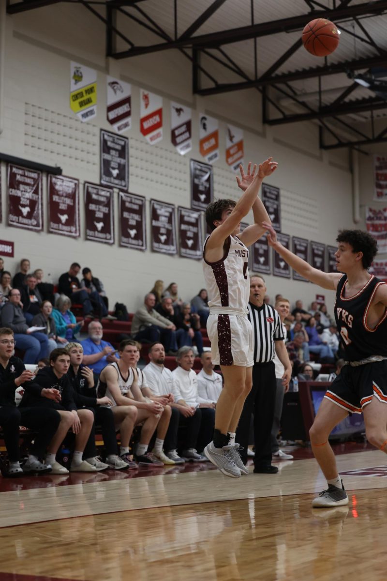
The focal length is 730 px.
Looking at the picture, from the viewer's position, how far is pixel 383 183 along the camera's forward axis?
2467 centimetres

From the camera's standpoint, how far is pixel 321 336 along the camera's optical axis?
1855 centimetres

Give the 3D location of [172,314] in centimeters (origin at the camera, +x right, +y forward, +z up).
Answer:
(-42, 1501, -50)

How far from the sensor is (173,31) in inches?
678

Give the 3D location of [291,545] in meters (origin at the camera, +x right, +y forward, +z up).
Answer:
(0.45, 3.35, -1.17)

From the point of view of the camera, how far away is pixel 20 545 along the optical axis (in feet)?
11.2

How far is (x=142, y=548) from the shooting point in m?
3.33

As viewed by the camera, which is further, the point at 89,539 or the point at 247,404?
the point at 247,404

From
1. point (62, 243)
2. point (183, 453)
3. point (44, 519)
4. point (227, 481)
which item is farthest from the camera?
point (62, 243)

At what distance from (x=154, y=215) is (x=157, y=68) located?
3604 millimetres

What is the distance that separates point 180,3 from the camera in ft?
52.6

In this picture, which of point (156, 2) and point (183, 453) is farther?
point (156, 2)

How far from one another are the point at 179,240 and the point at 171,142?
2.38 meters

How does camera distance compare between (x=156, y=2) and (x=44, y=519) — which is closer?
(x=44, y=519)

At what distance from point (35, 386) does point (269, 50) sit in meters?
13.7

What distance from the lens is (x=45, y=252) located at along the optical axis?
14328 millimetres

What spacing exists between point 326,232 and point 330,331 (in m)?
5.19

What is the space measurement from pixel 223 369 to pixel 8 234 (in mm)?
9157

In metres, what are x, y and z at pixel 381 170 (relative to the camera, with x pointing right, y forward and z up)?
(6.41, 24.81, 4.08)

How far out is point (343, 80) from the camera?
67.6 ft

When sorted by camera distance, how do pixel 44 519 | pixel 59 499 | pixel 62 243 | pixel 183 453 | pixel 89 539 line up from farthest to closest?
pixel 62 243
pixel 183 453
pixel 59 499
pixel 44 519
pixel 89 539

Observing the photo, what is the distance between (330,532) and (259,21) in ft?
50.4

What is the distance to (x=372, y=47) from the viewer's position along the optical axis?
1877 centimetres
